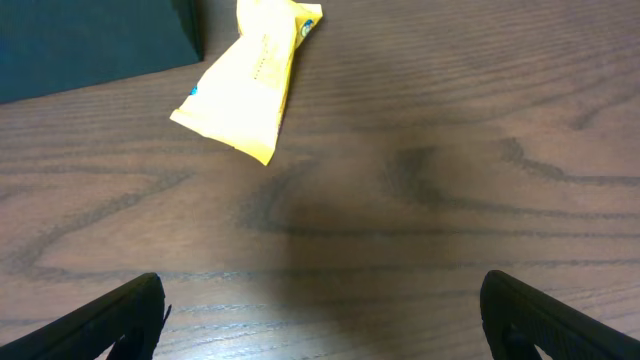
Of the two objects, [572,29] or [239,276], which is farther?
[572,29]

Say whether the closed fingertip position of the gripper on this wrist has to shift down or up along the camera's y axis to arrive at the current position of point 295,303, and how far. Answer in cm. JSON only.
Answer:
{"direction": "down", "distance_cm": 3.7}

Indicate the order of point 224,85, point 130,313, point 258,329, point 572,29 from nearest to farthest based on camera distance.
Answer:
point 130,313, point 258,329, point 224,85, point 572,29

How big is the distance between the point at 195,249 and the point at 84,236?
0.230 feet

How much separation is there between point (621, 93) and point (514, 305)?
0.243m

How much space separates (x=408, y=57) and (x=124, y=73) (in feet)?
0.669

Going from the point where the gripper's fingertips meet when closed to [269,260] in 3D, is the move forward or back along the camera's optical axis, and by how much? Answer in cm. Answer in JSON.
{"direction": "forward", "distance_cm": 9.8}

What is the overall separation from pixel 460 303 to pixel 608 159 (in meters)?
0.141

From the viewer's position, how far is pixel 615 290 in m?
0.187

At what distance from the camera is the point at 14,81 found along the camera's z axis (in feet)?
0.691

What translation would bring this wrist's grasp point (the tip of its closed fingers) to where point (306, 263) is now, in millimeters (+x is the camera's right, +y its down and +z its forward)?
(-6, 16, 98)

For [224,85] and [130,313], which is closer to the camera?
[130,313]

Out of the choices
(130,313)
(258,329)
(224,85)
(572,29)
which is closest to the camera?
(130,313)

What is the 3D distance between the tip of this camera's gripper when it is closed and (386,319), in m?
0.107

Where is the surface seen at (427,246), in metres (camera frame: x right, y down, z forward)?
(0.067, 0.041, 0.196)

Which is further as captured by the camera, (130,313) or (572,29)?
(572,29)

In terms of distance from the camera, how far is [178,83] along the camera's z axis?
0.758 feet

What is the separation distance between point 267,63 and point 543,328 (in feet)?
0.623

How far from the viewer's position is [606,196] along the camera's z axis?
0.205 m

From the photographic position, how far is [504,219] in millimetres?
200

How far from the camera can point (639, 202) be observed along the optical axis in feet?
0.667

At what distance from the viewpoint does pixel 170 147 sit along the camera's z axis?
21.6 cm

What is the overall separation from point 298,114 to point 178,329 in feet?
0.494

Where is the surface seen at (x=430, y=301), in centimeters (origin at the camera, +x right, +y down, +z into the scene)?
(6.5, 7.1, 18.6)

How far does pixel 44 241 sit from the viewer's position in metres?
0.197

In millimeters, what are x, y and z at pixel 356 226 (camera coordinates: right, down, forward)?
(24, 29, 199)

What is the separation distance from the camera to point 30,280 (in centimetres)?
19.0
